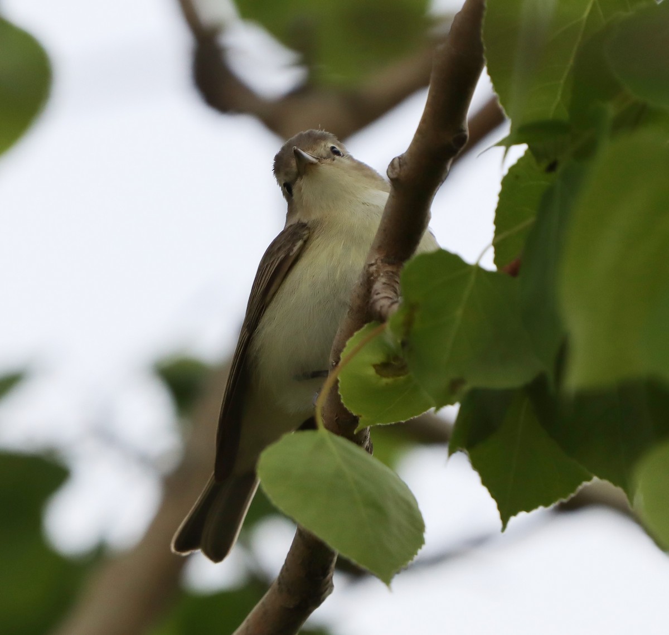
**How far from the camera would you say the bird is? Measure in inches. Number only.**
14.1

**How far does the bird at 288,324 sit from the spot at pixel 622,149? Measure in inches. Number only.**
7.4

**What's the distance from my viewpoint to the spot at pixel 580,33? Measure in inches. Number only.**
8.0

**Where along the depth axis is the spot at pixel 646,119, counting from the camera? Measure in inches. Number only.**
7.9

**How far back from the lens is the spot at pixel 398,48? Measure in inches. Number only.**
18.6

**Work out how far the spot at pixel 646,119 is from the spot at pixel 398,48. Measure in inches. Number only.**
11.0

